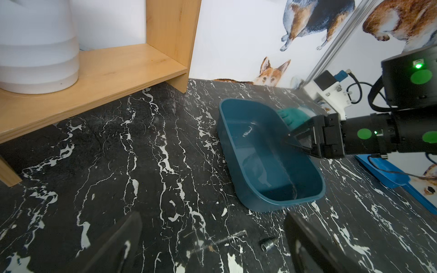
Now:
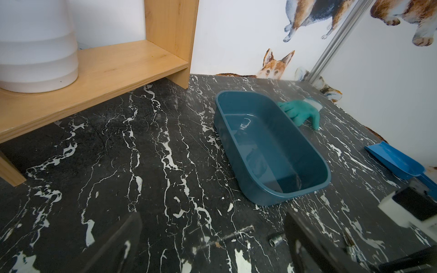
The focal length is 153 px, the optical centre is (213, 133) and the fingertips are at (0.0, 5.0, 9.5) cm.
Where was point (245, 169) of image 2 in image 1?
[241, 175]
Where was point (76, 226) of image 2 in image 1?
[72, 228]
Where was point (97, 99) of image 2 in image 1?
[97, 102]
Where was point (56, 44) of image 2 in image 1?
[58, 48]
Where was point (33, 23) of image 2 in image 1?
[37, 28]
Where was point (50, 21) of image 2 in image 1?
[54, 27]
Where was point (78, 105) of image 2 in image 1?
[77, 108]
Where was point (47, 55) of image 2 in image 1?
[49, 58]
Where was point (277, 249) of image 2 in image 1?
[268, 253]
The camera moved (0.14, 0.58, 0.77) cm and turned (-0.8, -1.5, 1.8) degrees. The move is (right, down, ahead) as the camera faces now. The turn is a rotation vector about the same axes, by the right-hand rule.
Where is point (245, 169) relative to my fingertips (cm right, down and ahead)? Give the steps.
In image 1: (241, 175)
Lens distortion: small
With the camera's turn undone = (241, 175) rotated by (0.8, 1.5, -1.8) degrees = (246, 172)
Disparity in y = 172 - 169 = 3 px, too small to triangulate
Estimated depth ≈ 23.7 cm
Right of the camera ≈ 4.9 cm
Down from the camera ≈ 5.3 cm
Offset = (right, down, depth) - fingertips = (4.9, 5.3, 23.7) - (0.0, 5.0, 9.5) = (4.9, 0.3, 14.2) cm
Between the fingers? no
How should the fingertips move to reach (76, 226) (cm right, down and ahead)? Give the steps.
In image 1: (72, 228)
Lens distortion: small
With the camera's turn undone = (72, 228) rotated by (0.8, 1.5, -1.8) degrees = (83, 227)
Disparity in x = 83 - 76 = 7 px, too small to triangulate
Estimated depth ≈ 18.6 cm
Right of the camera ≈ -16.7 cm
Down from the camera ≈ 10.7 cm
Offset = (right, down, depth) - fingertips = (-16.7, 10.7, 18.6) - (0.0, 5.0, 9.5) = (-16.7, 5.7, 9.1) cm
Between the fingers? no
